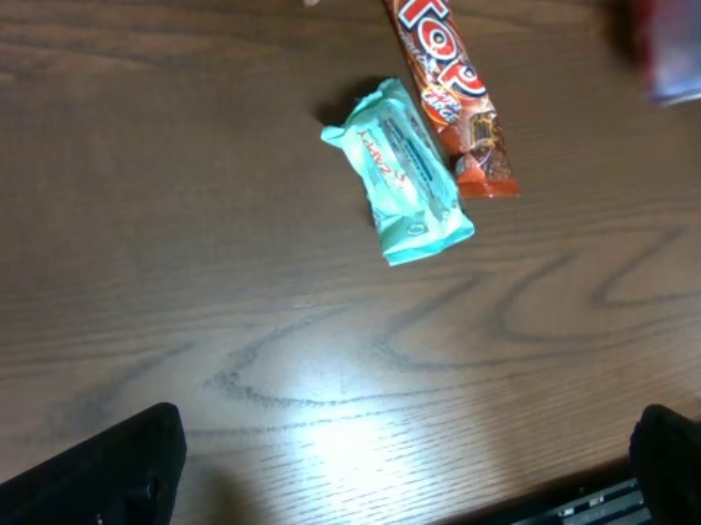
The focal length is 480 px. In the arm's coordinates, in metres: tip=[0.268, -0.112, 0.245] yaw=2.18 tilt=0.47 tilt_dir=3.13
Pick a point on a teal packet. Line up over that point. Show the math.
Teal packet: at (383, 139)
Spot straight below the gripper: (302, 281)
Offset right in the picture ≈ 0.048 m
Offset up in the picture ≈ 0.096 m
Picture right, in the arm's axes = (cos(yaw), sin(yaw)) = (cos(2.18), sin(2.18)) = (-0.572, 0.820)
Picture up, in the arm's axes = (-sin(yaw), cos(yaw)) = (-0.820, -0.572)
Move = offset right * picture right + offset up * picture up = 0.048 * (-0.572, 0.820) + 0.096 * (-0.820, -0.572) = (-0.106, -0.016) m
Target = tip + move = (0.268, -0.112) + (-0.106, -0.016) = (0.162, -0.128) m
Distance to move = sqrt((-0.106)^2 + (-0.016)^2) = 0.107 m
Already lined up (within 0.02 m)? 0.107 >= 0.02, so no
